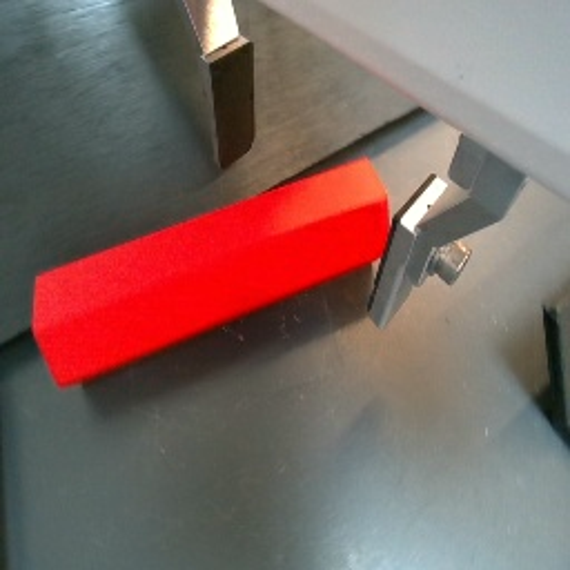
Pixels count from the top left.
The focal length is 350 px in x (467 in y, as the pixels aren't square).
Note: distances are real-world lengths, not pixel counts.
As the crow flies, pixel column 67, row 332 to pixel column 199, row 317 is 4.9 cm.
The camera is separated from pixel column 38, row 486 by 13.7 cm.
The range from the camera to pixel column 183, row 70 is 17.4 cm.
